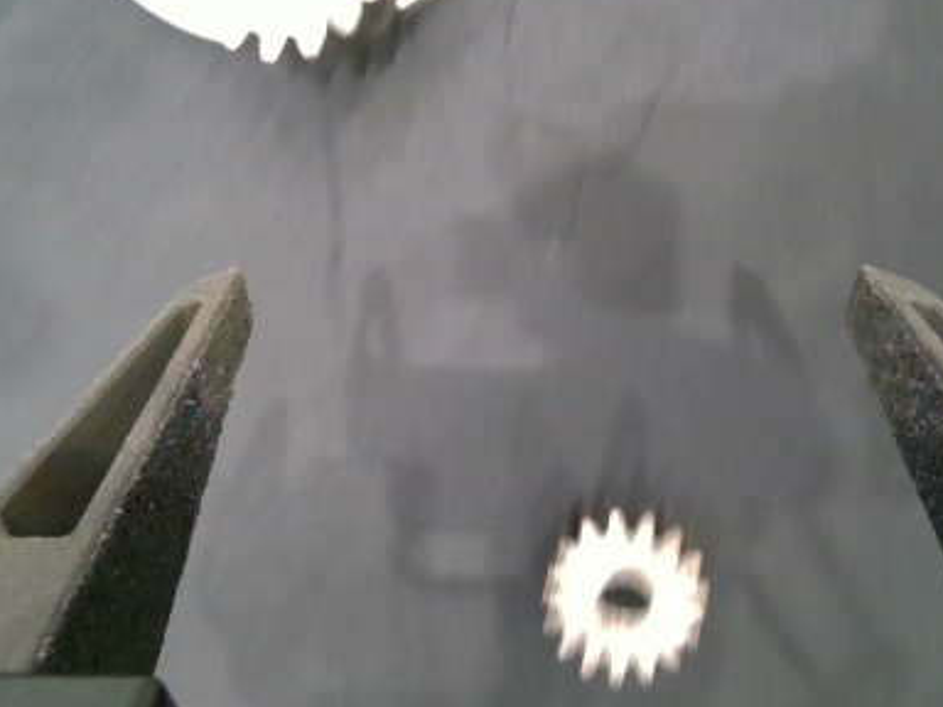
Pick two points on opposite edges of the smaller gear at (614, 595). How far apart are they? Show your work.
Physical span ≈ 4.0 cm
Opposite edges: (549, 581), (700, 615)
Span in pixels = √((700 − 549)² + (615 − 581)²) = 155 px
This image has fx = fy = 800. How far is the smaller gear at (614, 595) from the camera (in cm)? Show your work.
Depth = focal length × physical span / span in pixels = 800 × 4.0 / 155 = 20.6 cm
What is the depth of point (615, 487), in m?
0.23
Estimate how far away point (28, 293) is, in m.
0.25
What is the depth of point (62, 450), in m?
0.09
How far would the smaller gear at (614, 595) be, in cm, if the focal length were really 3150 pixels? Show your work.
Depth = focal length × physical span / span in pixels = 3150 × 4.0 / 155 = 81.3 cm
